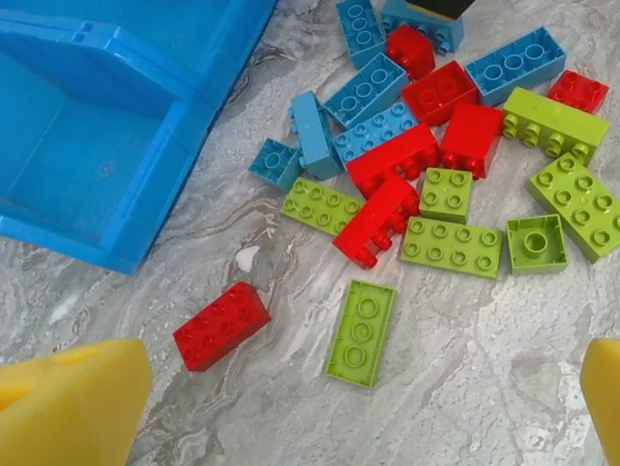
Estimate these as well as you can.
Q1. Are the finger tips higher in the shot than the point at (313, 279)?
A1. No.

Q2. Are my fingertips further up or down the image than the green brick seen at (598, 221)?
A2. In the image, the fingertips appear further down.

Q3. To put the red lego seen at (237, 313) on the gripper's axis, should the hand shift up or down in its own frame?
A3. It's down.

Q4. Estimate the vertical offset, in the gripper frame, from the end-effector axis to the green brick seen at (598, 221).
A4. Go 5.2cm down.

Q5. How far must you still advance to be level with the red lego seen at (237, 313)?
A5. Approximately 16.9cm.

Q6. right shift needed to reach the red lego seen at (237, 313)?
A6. No

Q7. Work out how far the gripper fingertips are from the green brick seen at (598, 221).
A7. Looks like 22.0cm.

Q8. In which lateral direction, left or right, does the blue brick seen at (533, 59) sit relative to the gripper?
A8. Right, I think.

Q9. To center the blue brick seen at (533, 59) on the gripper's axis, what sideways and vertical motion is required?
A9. You'd move 12.0cm right and 2.9cm up.

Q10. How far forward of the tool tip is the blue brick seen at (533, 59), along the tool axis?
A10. 25.2cm forward.

